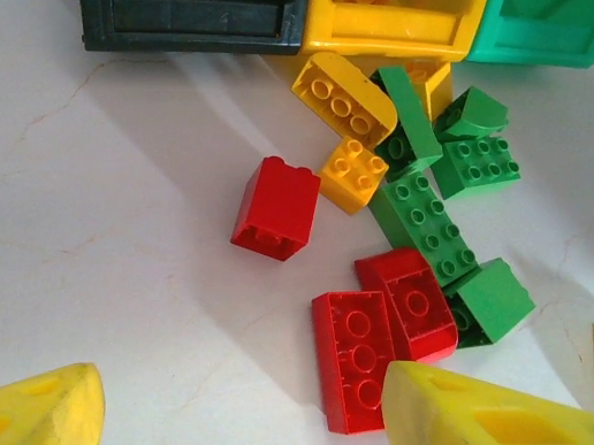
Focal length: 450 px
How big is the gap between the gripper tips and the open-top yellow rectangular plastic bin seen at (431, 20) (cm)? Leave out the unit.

27.2

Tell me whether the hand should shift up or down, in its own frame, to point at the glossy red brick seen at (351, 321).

down

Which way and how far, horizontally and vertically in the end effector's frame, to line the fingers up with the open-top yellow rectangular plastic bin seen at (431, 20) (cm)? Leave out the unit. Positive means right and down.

[11.9, -6.2]

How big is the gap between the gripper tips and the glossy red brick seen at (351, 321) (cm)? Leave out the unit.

14.0

